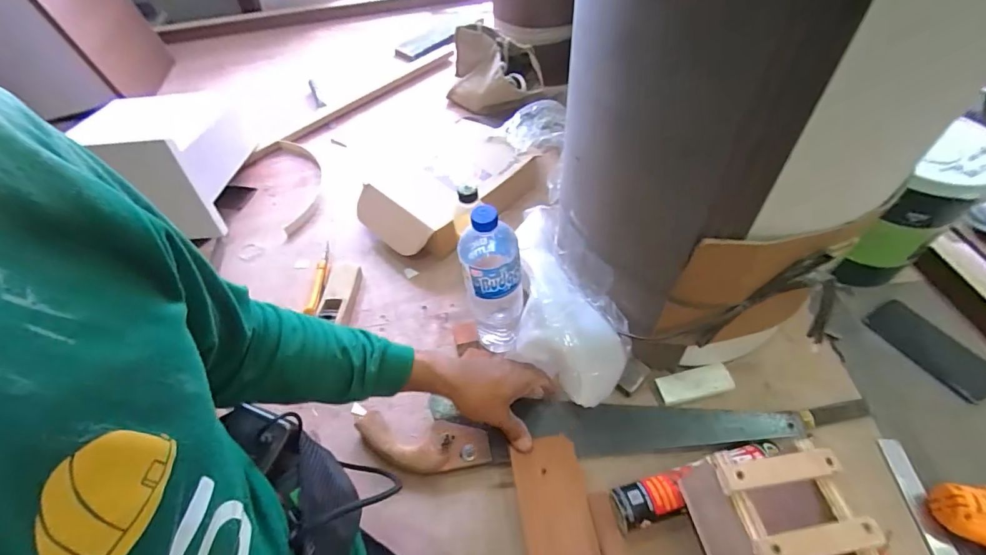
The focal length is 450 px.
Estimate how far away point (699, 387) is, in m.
0.63
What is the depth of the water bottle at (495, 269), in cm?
61.3
